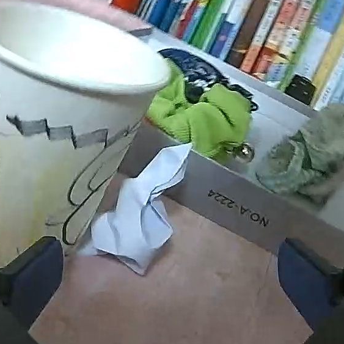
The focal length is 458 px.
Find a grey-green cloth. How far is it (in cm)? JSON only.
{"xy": [318, 155], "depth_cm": 28.9}
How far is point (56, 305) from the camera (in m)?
0.161
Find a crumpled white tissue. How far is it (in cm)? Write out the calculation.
Position in the image: (138, 207)
Endpoints: (112, 257), (191, 145)
Size in pixels = √((191 − 112)² + (257 − 145)²) = 137 px
True size ≈ 5.8 cm
Distance = focal length × true size ÷ size in pixels = 458 × 5.8 ÷ 137 = 19.4 cm
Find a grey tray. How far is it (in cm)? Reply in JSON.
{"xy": [306, 213], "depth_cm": 23.1}
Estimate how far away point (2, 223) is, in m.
0.158
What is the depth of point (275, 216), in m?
0.236
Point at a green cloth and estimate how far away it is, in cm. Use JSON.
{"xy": [202, 119], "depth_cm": 26.3}
